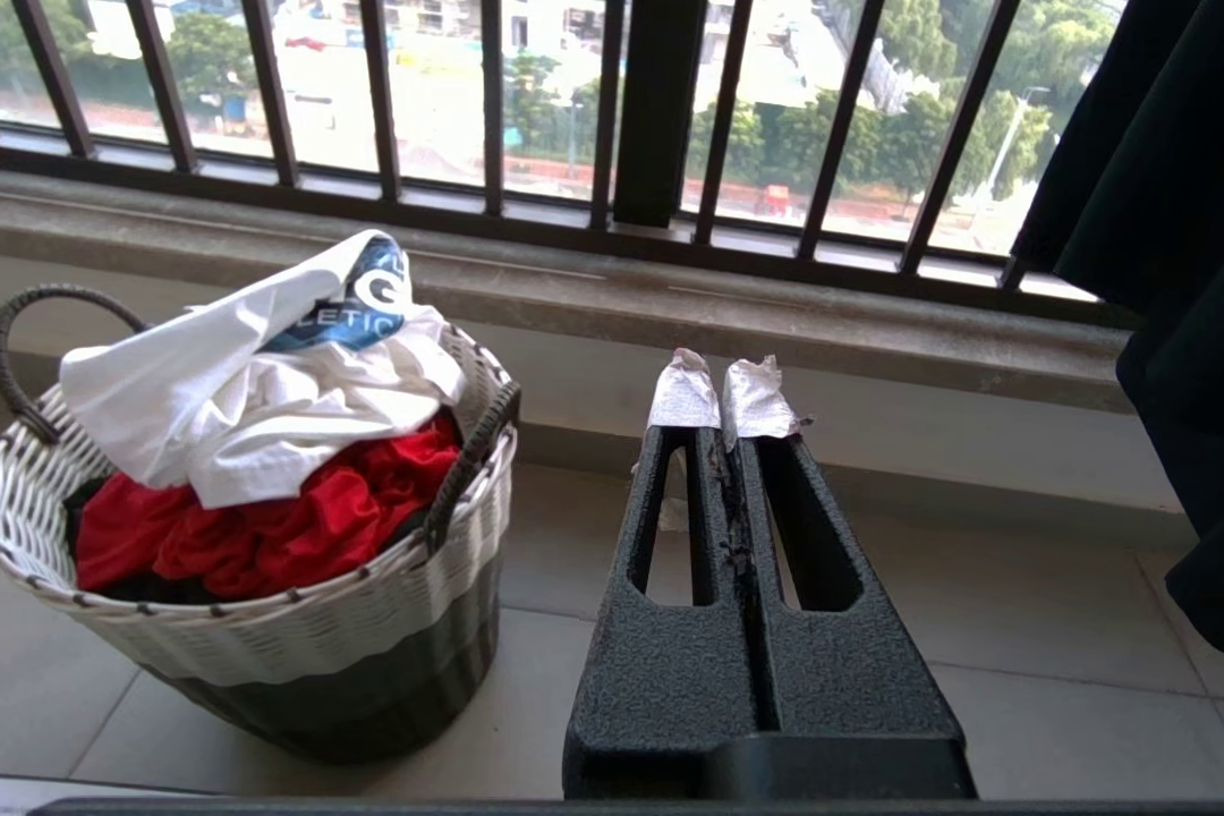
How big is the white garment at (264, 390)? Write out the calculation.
Actual span ≈ 25.9 cm
Endpoints: (105, 455), (442, 318)
Apparent span = √((442 − 105)² + (455 − 318)²) = 364 px
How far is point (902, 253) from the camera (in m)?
0.959
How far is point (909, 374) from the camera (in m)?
0.905
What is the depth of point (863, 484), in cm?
102.1
